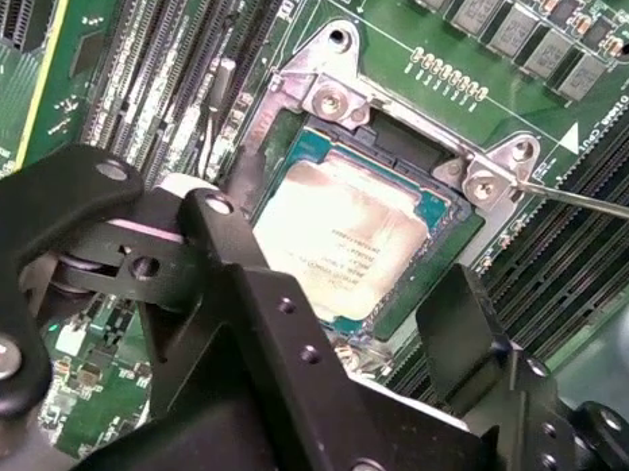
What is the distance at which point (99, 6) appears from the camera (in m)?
0.113

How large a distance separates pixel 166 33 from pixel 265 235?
0.056 m

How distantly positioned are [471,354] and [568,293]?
0.061 m

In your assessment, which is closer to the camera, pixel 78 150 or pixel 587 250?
pixel 78 150

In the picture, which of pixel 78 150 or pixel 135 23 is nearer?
pixel 78 150

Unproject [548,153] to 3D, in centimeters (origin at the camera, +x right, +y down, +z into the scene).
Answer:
(6.2, -2.2, 14.4)

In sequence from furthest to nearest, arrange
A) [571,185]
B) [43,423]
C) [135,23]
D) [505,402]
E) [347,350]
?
[43,423] > [347,350] > [571,185] > [135,23] > [505,402]

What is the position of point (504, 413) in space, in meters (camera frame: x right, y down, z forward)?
(0.034, 0.032, 0.095)

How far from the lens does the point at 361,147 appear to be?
14.0 cm

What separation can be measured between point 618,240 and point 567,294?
0.021m

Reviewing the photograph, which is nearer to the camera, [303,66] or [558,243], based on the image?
[303,66]

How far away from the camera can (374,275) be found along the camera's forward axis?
0.156 meters

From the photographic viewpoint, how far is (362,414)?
70 millimetres

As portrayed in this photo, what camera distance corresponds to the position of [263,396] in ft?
0.234

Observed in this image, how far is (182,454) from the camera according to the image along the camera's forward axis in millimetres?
59

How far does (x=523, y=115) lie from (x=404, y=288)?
0.059 meters

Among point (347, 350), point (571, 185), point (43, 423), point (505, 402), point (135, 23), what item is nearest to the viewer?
point (505, 402)

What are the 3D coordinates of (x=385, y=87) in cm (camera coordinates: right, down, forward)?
(1.8, -3.7, 13.6)

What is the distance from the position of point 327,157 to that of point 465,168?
0.037 m

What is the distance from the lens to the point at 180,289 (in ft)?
0.345

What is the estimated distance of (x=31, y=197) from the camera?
8.4 centimetres

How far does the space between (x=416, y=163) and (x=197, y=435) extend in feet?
0.337

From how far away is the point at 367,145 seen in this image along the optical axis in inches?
5.53
